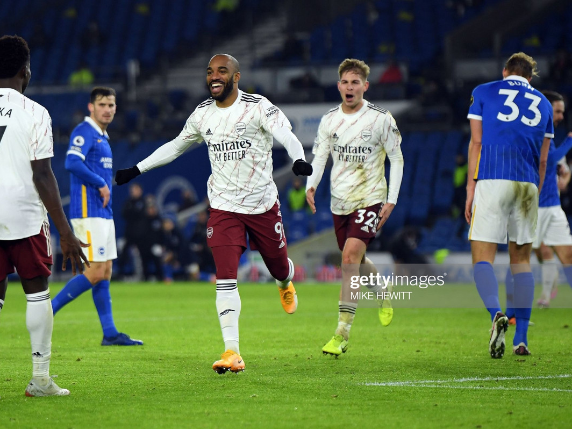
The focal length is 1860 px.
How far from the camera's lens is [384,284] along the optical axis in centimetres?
1718

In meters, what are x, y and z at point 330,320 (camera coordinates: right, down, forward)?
(0.53, 1.27, 22.33)

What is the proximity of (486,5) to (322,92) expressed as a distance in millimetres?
6446

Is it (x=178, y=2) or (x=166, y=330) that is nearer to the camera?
(x=166, y=330)

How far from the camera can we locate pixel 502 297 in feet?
93.8

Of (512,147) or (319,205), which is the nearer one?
(512,147)

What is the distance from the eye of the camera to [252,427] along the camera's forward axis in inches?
364

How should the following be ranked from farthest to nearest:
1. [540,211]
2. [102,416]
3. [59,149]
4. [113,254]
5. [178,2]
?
[178,2], [59,149], [540,211], [113,254], [102,416]

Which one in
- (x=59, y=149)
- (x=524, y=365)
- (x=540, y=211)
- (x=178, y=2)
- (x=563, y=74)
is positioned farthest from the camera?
(x=178, y=2)

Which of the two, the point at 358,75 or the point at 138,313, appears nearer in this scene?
the point at 358,75

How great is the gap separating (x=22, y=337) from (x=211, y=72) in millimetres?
6100

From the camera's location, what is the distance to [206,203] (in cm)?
4627

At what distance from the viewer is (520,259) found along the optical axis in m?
15.3

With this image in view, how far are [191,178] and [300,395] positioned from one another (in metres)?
38.4

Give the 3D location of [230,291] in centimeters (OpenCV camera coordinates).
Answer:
(-40, 55, 1336)

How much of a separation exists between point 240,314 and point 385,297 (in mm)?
7435

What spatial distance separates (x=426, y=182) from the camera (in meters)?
44.1

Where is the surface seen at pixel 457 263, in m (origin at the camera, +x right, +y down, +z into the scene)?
(3.51, 1.01, 38.18)

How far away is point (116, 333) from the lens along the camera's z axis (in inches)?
690

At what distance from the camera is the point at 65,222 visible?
35.3ft

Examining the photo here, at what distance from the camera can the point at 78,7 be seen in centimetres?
6489

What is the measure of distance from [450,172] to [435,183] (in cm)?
81

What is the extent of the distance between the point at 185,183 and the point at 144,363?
34979 mm
